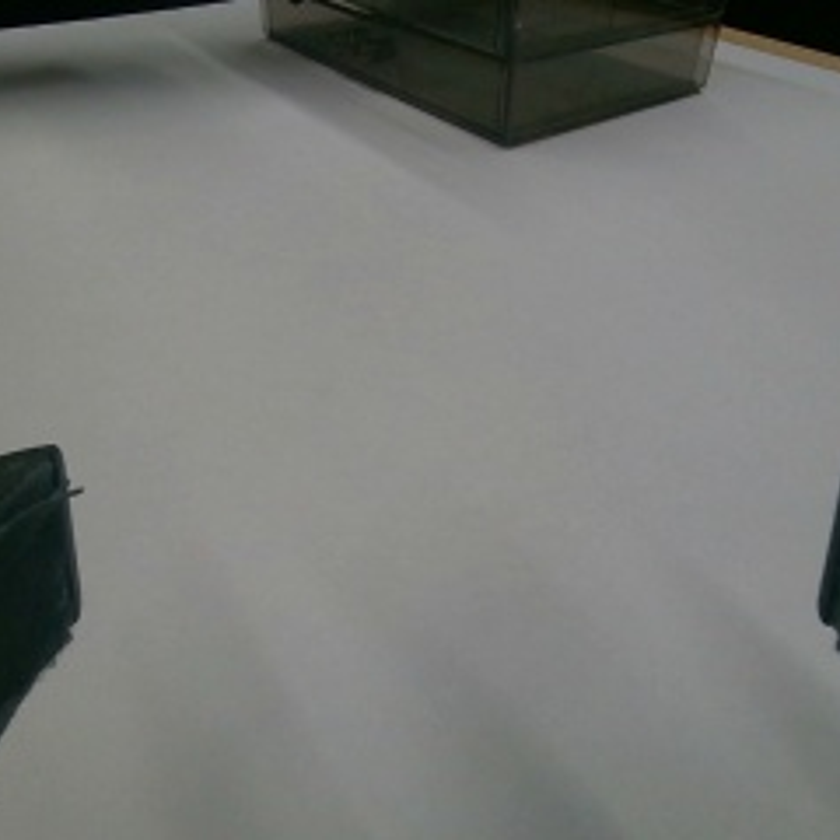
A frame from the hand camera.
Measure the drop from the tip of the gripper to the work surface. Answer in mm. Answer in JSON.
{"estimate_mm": 46}

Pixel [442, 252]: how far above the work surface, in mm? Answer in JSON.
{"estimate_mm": 0}

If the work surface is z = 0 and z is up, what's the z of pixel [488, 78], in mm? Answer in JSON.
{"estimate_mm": 26}

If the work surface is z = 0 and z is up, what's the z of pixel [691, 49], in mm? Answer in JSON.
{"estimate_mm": 25}

